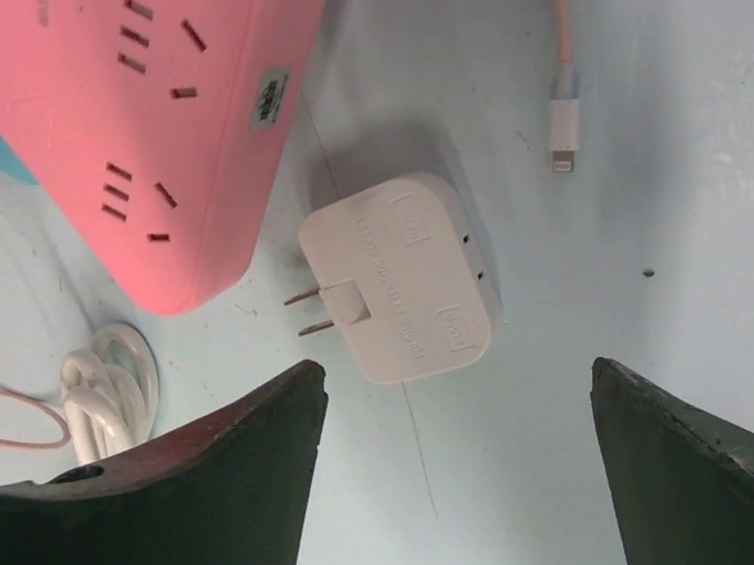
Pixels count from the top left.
[request] To push the white plug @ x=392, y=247 closer to the pink power strip, which way in the camera image should the gripper shove it, right or left?
[reply] left
[request] Would the pink power strip appear on the right or left if this photo were shown mirrored?
[reply] right
